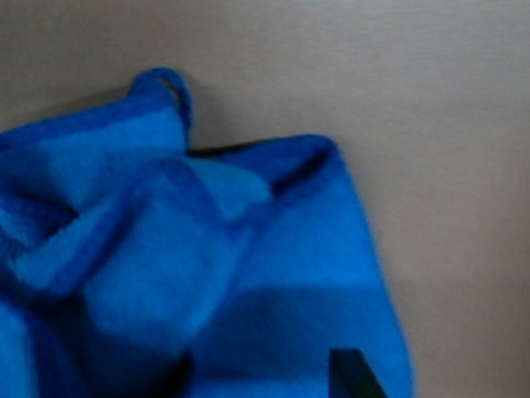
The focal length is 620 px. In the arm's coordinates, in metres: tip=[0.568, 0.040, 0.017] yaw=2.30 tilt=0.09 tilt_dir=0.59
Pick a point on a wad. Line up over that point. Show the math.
Wad: at (153, 294)
Spot straight below the gripper: (147, 363)
Gap right in the picture ≈ 0.003 m
Gap up in the picture ≈ 0.026 m
Picture right, in the arm's axes = (cos(yaw), sin(yaw)) = (cos(2.30), sin(2.30)) = (-0.666, 0.746)
Picture up, in the arm's axes = (-sin(yaw), cos(yaw)) = (-0.746, -0.666)
Move = gap right × picture right + gap up × picture up = 0.003 × (-0.666, 0.746) + 0.026 × (-0.746, -0.666) = (-0.021, -0.015) m
Target = tip + move = (0.568, 0.040) + (-0.021, -0.015) = (0.547, 0.025) m
Distance to move = √((-0.021)² + (-0.015)²) = 0.026 m
Lined up before moving (within 0.02 m)? 0.026 ≥ 0.02, so no
